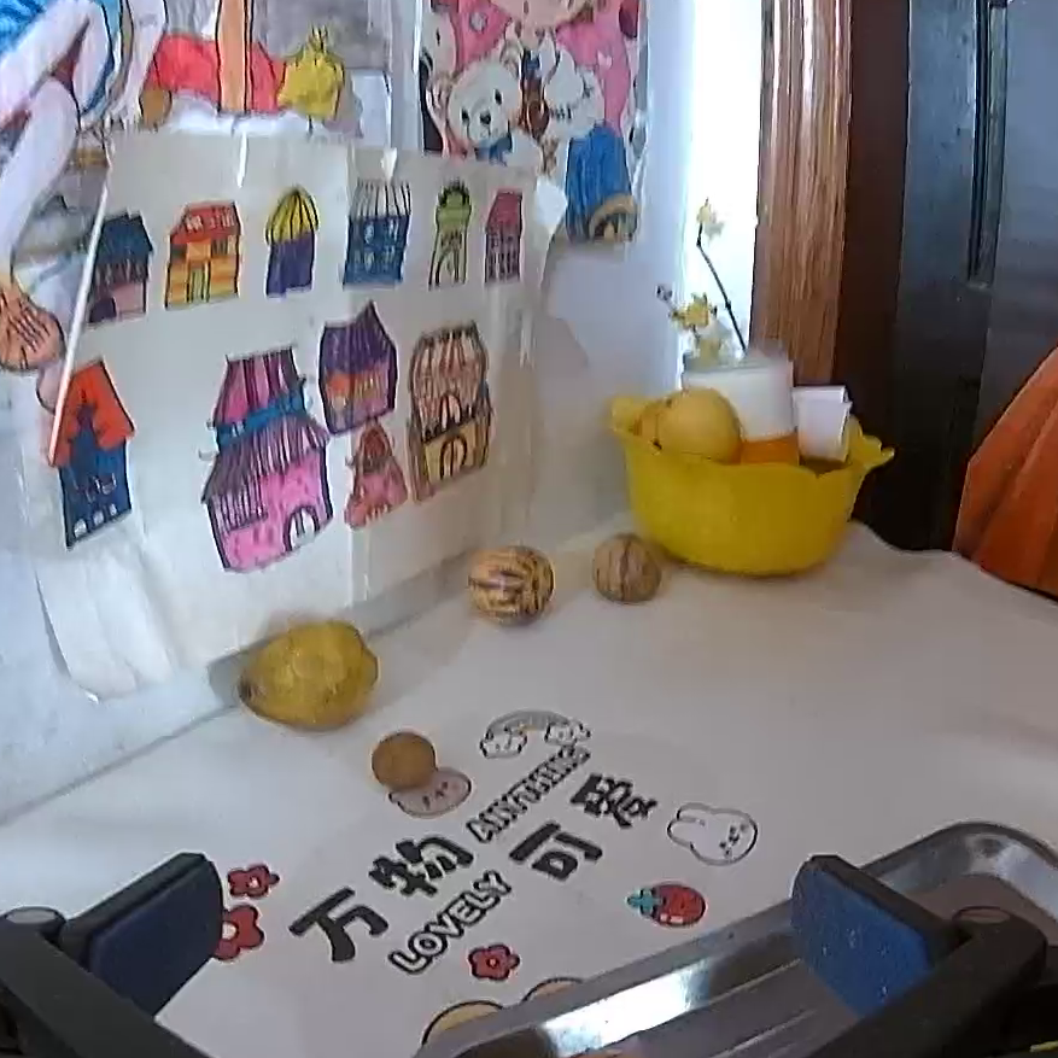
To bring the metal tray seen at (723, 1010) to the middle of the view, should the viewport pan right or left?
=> Right
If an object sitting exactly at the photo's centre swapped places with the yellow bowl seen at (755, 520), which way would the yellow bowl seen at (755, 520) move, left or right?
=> Left
